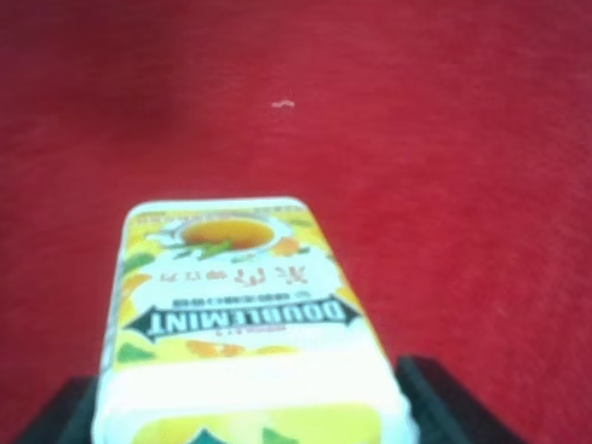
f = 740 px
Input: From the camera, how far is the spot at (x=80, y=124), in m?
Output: 0.268 m.
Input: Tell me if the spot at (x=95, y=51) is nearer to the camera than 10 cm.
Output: No.
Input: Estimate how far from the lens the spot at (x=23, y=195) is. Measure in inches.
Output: 10.7 in.
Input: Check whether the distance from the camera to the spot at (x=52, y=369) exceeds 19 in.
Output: No.
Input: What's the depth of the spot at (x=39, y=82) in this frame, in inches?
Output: 10.4 in.
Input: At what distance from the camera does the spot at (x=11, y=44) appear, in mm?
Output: 263 mm.
